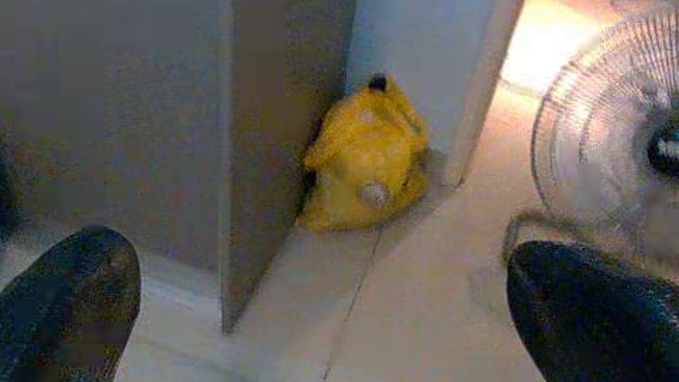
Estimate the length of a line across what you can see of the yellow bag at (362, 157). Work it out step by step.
Actual span ≈ 25.3 cm
Edges: (361, 226), (365, 88)
Span in pixels = √((365 - 361)² + (226 - 88)²) = 138 px
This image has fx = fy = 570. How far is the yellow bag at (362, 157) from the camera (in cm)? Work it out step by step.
Distance from the camera = focal length · actual span / span in pixels = 570 · 25.3 / 138 = 104.5 cm
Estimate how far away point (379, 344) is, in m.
0.915
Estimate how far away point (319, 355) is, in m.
0.898
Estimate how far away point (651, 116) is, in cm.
87.6
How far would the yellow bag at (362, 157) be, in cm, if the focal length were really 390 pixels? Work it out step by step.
Distance from the camera = focal length · actual span / span in pixels = 390 · 25.3 / 138 = 71.5 cm
